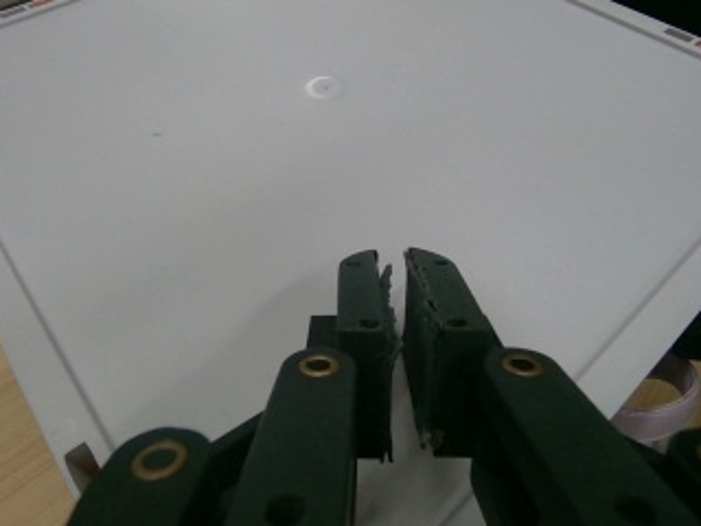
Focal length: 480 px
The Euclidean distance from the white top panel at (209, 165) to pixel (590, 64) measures 0.142 meters.
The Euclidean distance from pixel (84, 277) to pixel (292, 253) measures 0.056 meters.
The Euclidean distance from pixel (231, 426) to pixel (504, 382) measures 0.049 meters.
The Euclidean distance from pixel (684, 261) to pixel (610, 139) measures 0.049 meters.
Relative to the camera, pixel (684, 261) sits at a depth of 0.122 meters.
